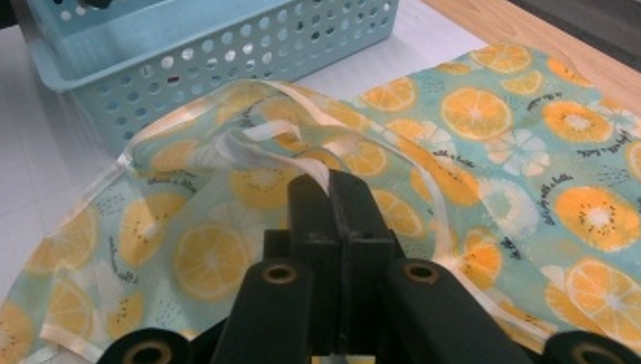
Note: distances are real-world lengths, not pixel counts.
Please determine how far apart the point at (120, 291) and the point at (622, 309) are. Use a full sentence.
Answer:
The vector from the point at (120, 291) to the point at (622, 309) has a length of 0.272 meters.
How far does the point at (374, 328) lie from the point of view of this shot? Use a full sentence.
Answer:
Relative to the camera, the point at (374, 328) sits at a depth of 0.081 meters.
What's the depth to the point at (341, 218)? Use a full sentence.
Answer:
By my estimate, the point at (341, 218) is 0.088 meters from the camera.
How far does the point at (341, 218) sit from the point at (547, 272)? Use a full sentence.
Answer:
From the point at (547, 272) to the point at (341, 218) it is 0.213 meters.
